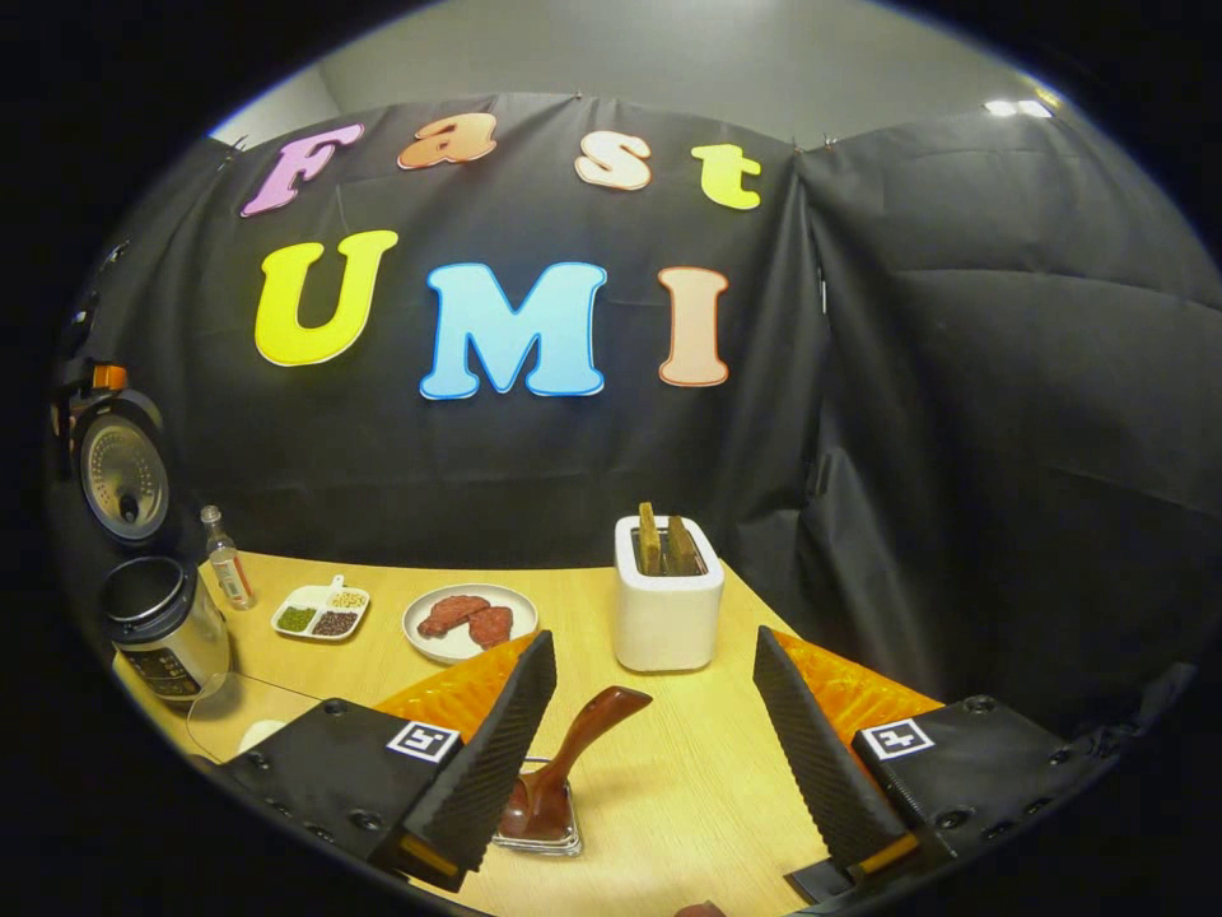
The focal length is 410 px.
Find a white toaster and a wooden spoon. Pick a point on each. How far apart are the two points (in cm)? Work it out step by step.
White toaster: at (667, 614), depth ≈ 41.4 cm
Wooden spoon: at (588, 732), depth ≈ 19.8 cm
Difference in the image plane ≈ 5.5 cm
Depth difference = 41.4 − 19.8 = 21.6 cm
Distance = √(difference in the image plane² + depth difference²) = √(5.5² + 21.6²) = 22.3 cm
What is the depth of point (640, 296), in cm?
78.2
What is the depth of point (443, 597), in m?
0.56
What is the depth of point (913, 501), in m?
0.68
